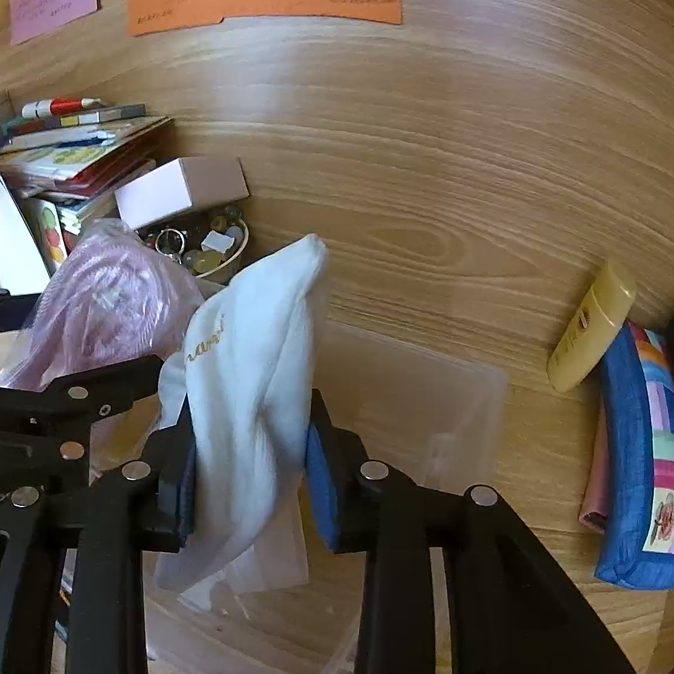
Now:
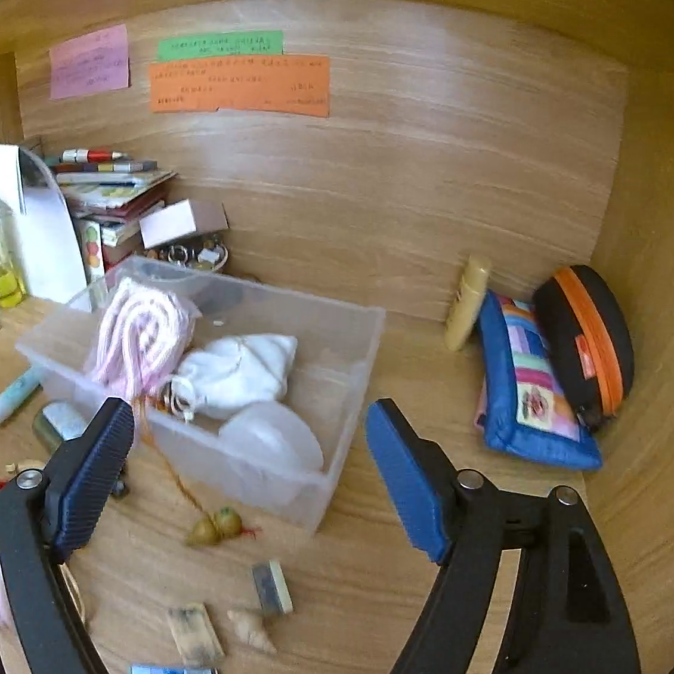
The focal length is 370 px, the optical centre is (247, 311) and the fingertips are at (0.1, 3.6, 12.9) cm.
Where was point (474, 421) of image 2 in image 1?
[580, 516]
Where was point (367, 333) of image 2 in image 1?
[468, 395]
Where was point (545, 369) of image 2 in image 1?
out of view
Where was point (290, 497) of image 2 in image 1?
out of view
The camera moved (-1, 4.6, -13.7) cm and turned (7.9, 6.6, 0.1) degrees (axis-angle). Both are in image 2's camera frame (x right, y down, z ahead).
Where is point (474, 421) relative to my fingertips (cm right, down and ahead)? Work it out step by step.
In image 1: (580, 516)
Lens distortion: too large to triangulate
Depth ≈ 27.1 cm
Right of the camera ≈ 20.0 cm
Down from the camera ≈ 9.8 cm
Offset = (right, down, depth) − fingertips = (20.0, 9.8, 27.1) − (0.1, 3.6, 12.9) = (19.9, 6.2, 14.2) cm
Between the fingers? no
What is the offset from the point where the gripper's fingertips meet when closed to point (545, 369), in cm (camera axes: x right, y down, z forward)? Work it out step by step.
In image 1: out of view, so can't triangulate
Depth ≈ 23.0 cm
Right of the camera ≈ 24.7 cm
Down from the camera ≈ 4.9 cm
Offset = (right, down, depth) − fingertips = (24.7, 4.9, 23.0) − (0.1, 3.6, 12.9) = (24.6, 1.3, 10.1) cm
Between the fingers? no
